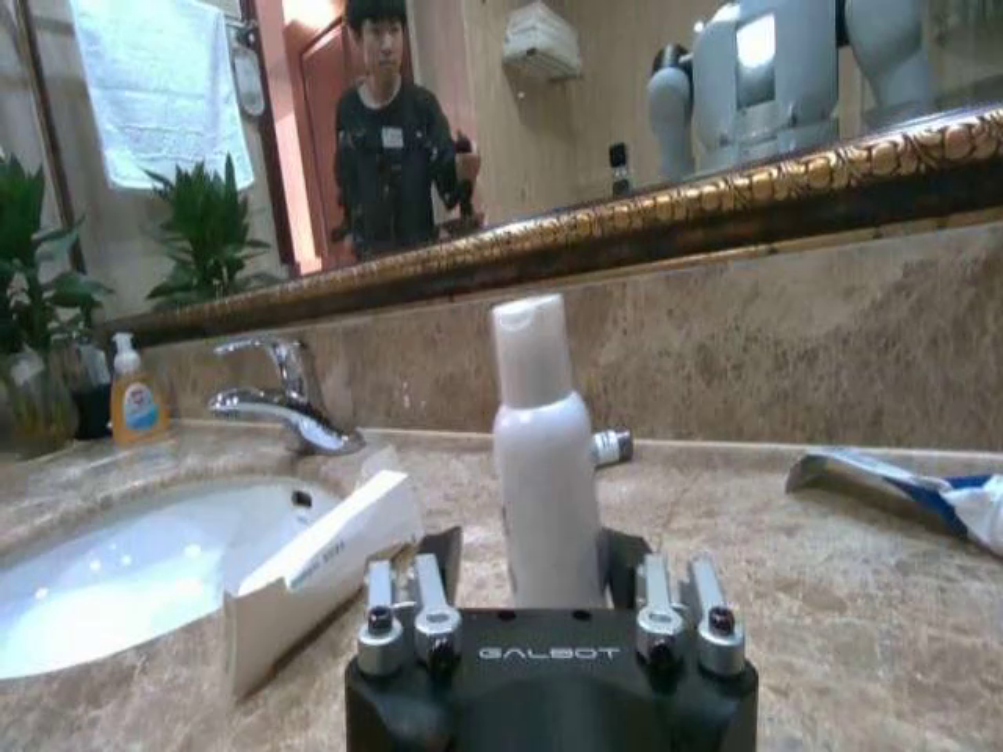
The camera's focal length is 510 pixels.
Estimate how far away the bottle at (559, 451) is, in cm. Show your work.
Real size ≈ 3.9 cm
Opposite edges: (495, 456), (595, 449)
Size in pixels = sqrt((595 - 495)^2 + (456 - 449)^2) = 100 px
Depth = focal length * real size / size in pixels = 510 * 3.9 / 100 = 19.9 cm
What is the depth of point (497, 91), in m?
2.407
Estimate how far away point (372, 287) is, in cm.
66.5
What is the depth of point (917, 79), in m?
0.970
